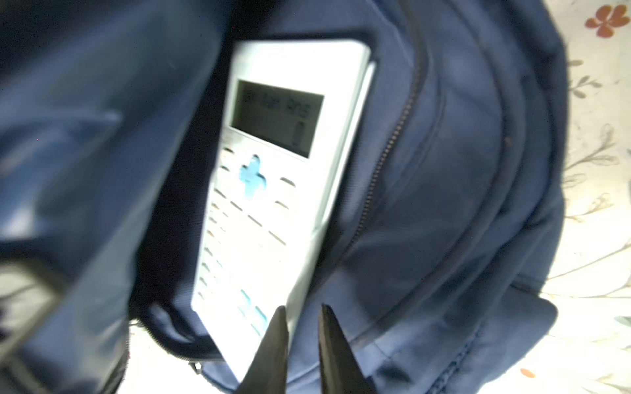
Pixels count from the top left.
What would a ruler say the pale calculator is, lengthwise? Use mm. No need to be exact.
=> It's about 179 mm long.
